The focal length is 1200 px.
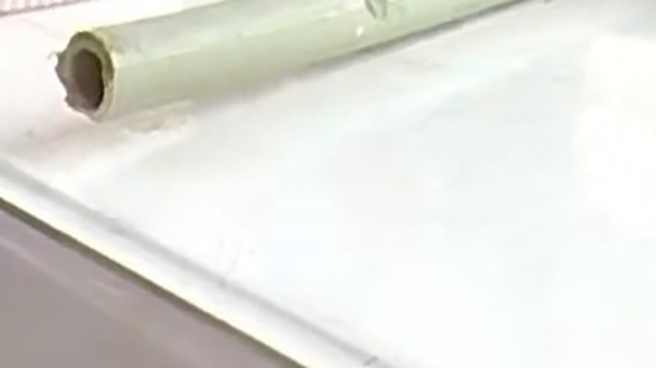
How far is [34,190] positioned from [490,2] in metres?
0.15

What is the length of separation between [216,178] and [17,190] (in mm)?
64

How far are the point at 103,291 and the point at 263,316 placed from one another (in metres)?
0.04

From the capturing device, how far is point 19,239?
0.24m

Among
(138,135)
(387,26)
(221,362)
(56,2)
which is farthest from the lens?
(56,2)

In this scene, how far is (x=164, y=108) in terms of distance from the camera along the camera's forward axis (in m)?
0.27

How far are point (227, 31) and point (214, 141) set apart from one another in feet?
0.10

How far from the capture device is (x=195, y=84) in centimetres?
27.0

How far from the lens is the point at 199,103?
27.4 centimetres

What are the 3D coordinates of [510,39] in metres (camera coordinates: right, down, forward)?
(0.051, -0.040, 0.339)

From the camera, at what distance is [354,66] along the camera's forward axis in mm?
303

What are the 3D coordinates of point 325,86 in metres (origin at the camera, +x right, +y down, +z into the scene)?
(-0.001, -0.024, 0.295)

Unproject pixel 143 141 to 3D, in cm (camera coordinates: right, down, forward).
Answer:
(-4.2, -1.0, 27.0)

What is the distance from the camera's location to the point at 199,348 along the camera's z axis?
208 mm

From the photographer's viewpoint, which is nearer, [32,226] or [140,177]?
[32,226]

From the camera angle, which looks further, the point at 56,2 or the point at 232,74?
the point at 56,2

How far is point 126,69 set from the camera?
9.81 inches

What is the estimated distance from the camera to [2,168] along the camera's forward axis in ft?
0.85

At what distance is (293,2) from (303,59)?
1.4 cm

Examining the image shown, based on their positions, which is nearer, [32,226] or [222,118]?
[32,226]

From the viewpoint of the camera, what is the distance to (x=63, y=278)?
0.24 meters

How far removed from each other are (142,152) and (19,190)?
1.36 inches

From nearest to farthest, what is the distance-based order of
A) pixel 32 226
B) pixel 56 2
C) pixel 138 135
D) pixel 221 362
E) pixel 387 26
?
1. pixel 221 362
2. pixel 32 226
3. pixel 138 135
4. pixel 387 26
5. pixel 56 2
